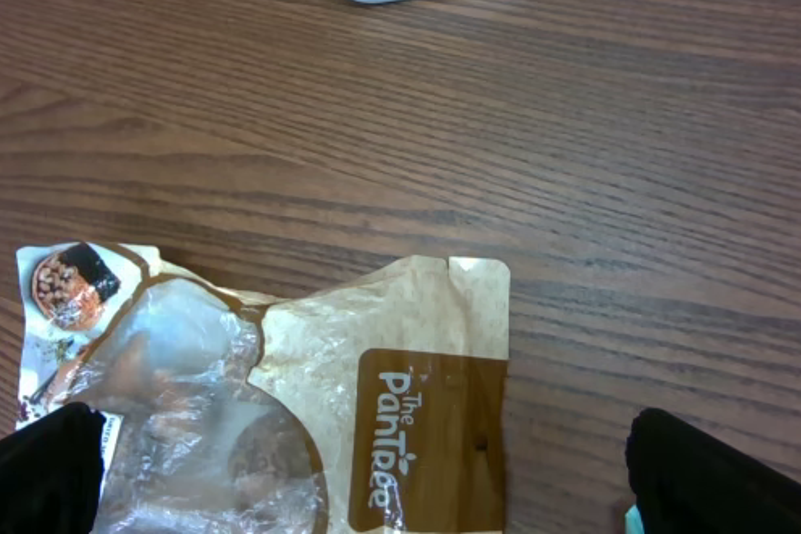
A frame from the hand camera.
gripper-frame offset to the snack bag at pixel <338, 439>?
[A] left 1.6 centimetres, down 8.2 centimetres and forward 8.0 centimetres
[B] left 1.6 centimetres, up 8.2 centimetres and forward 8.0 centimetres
A
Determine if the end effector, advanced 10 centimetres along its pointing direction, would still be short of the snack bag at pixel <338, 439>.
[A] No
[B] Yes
A
